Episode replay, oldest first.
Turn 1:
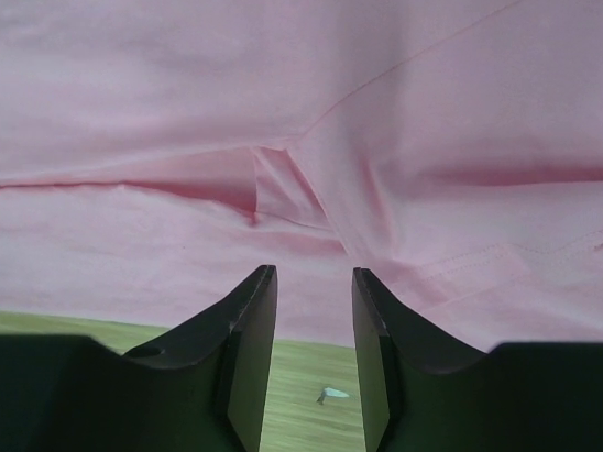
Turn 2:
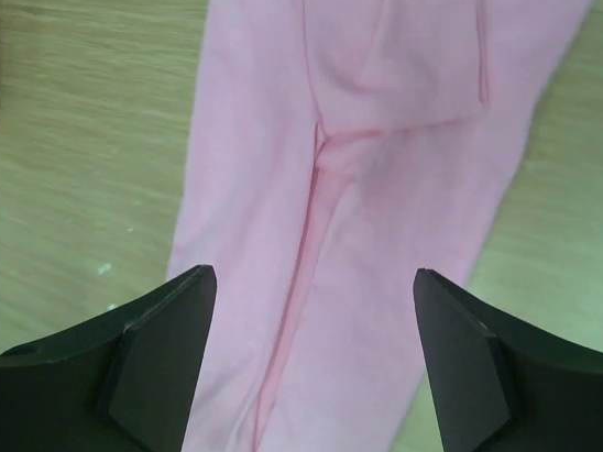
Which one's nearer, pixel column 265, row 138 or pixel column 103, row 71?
Pixel column 265, row 138
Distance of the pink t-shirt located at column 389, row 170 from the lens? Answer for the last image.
0.280 metres
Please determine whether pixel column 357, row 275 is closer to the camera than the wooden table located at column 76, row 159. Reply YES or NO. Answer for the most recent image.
YES
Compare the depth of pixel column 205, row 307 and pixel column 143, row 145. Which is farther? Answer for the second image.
Pixel column 143, row 145
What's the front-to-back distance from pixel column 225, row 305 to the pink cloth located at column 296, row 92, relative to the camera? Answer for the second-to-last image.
0.095 metres
